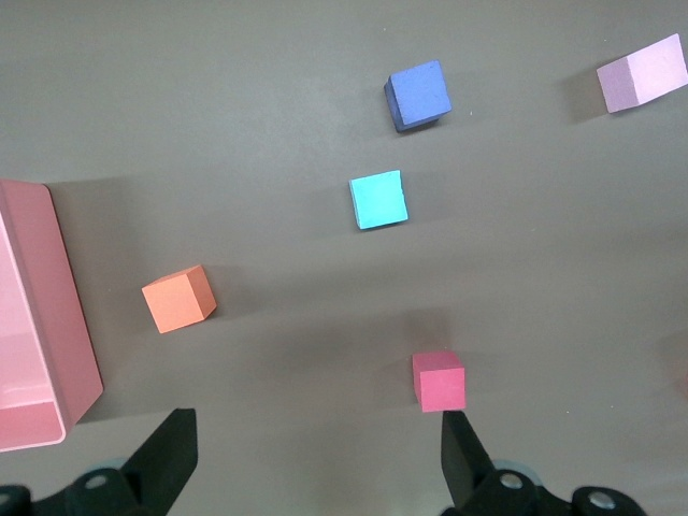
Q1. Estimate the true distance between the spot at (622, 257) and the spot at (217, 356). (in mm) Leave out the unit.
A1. 591

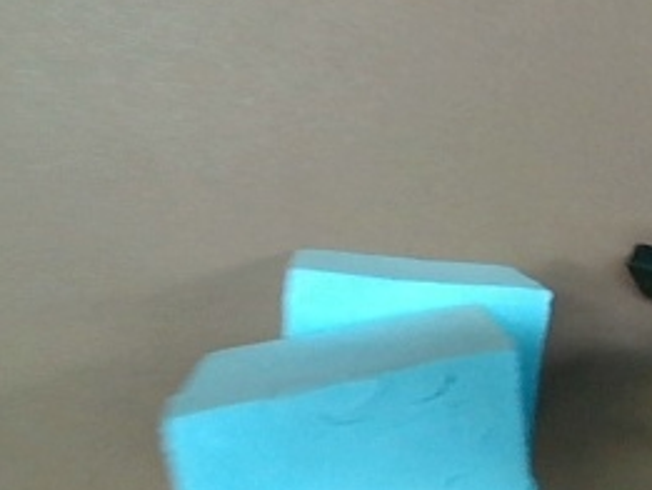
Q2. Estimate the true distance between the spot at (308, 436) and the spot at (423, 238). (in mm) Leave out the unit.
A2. 123

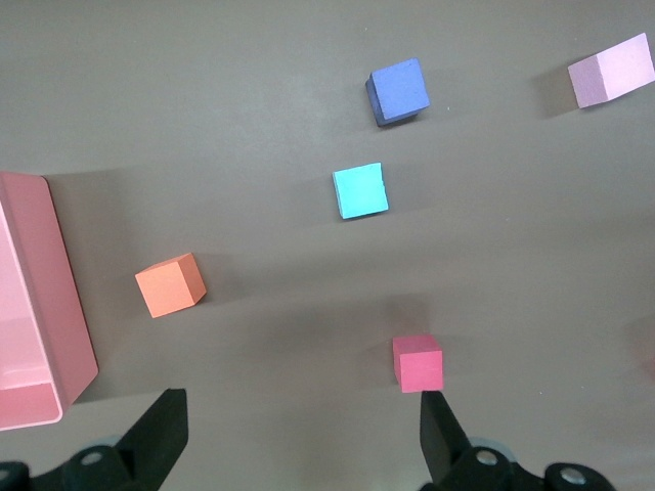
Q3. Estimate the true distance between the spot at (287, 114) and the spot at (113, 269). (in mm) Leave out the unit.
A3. 336

